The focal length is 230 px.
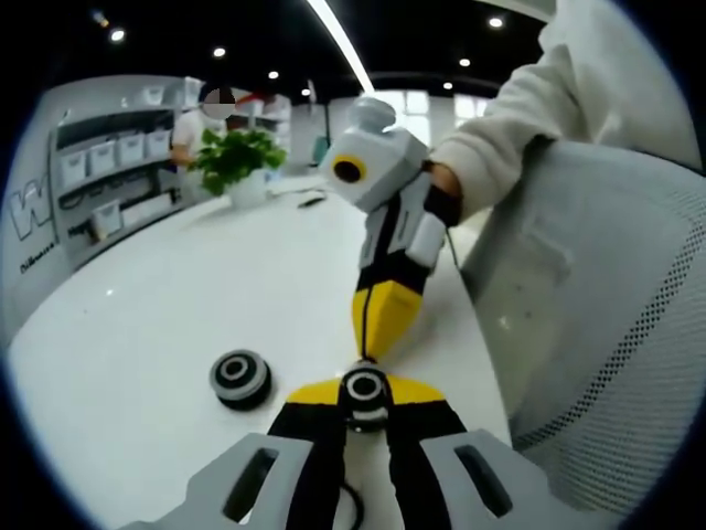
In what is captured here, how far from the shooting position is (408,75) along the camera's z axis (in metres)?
3.258

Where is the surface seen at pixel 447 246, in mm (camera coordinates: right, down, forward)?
(135, -38, 344)

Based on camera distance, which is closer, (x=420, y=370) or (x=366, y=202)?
(x=420, y=370)

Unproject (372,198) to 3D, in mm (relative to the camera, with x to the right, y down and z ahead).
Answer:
(10, -59, 182)

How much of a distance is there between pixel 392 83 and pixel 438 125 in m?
1.391

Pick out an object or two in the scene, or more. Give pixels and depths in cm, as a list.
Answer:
- held wheel (364,399): 11.4 cm

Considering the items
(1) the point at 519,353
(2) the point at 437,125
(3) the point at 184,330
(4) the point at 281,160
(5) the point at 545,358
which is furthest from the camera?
(2) the point at 437,125

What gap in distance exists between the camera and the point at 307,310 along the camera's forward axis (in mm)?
218

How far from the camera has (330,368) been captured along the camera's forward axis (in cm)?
15.6

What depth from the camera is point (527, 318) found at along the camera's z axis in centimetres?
17.1

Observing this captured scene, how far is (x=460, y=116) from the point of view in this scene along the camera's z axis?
3943 millimetres

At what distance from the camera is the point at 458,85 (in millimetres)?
3588

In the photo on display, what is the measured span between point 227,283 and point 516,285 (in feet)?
1.106

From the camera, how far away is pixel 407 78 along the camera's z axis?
3.748 meters

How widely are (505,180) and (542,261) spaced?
9.0cm

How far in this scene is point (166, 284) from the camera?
27.2 cm

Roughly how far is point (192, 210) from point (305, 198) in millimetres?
662

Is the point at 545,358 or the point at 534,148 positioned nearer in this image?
the point at 545,358
